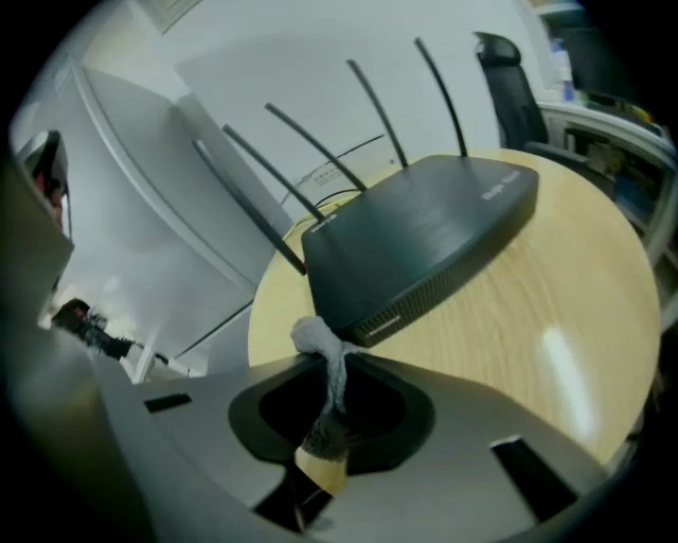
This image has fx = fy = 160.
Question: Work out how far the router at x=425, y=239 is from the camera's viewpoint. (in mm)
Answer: 104 millimeters

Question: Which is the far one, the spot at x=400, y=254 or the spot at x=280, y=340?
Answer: the spot at x=280, y=340

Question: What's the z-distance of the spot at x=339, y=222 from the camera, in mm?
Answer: 188 millimeters

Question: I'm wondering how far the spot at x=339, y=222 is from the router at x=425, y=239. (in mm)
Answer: 110 millimeters

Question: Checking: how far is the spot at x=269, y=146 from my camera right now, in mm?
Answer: 383 millimeters

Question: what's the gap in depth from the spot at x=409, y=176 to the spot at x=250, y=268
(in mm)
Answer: 180 millimeters

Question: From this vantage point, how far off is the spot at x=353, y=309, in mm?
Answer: 97 millimeters

